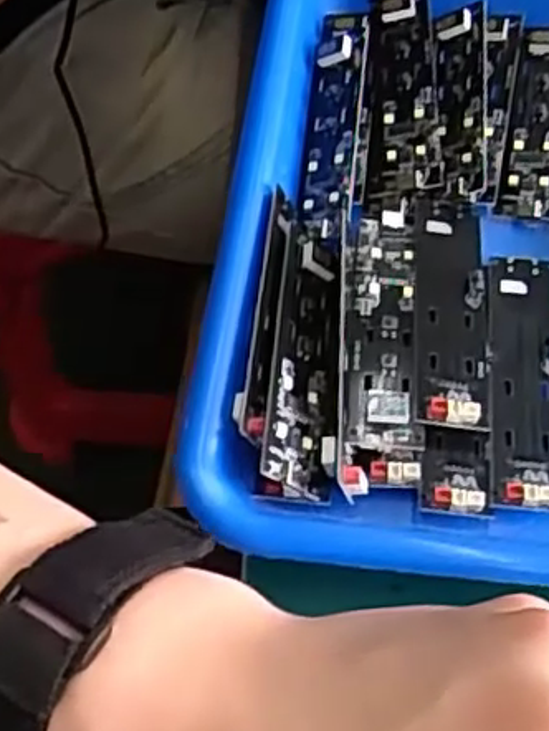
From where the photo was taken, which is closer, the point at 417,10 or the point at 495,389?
the point at 495,389

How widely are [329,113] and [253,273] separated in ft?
0.274

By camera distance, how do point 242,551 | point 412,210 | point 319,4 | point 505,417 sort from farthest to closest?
point 319,4, point 412,210, point 505,417, point 242,551

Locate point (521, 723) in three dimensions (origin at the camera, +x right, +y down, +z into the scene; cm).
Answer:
(4.7, 6.8, 18.9)

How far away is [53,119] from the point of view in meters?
0.595

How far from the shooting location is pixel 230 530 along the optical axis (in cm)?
27.9

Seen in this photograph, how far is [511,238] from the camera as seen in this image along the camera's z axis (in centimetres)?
34.7

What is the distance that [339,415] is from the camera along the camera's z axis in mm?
300

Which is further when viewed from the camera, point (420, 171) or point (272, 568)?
point (420, 171)

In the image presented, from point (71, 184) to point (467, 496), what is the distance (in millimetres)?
407

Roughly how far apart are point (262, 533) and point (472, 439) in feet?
0.248

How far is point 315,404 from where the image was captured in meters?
0.307

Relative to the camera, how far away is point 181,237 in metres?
0.636

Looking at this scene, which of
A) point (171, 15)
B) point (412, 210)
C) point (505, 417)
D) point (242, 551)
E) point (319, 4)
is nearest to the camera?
point (242, 551)

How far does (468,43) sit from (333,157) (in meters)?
0.080

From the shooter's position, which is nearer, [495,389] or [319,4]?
[495,389]

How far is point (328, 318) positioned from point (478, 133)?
95 millimetres

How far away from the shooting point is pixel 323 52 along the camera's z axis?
14.76 inches

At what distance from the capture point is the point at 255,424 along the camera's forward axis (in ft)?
0.964

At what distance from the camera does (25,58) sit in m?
0.575

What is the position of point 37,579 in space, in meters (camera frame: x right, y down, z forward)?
(-0.054, 0.049, 0.233)

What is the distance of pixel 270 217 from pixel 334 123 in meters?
0.055

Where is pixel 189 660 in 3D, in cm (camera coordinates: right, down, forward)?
(-1.9, 6.6, 22.8)
